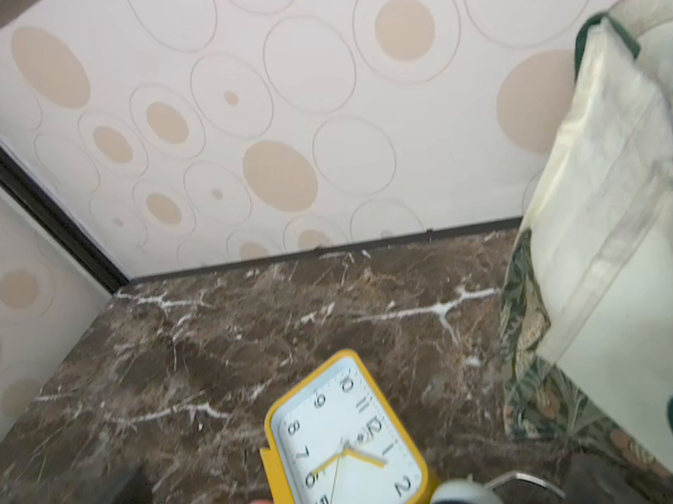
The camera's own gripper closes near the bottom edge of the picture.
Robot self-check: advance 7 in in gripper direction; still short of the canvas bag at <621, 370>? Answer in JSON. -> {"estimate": false}
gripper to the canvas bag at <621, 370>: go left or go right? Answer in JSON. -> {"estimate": "right"}
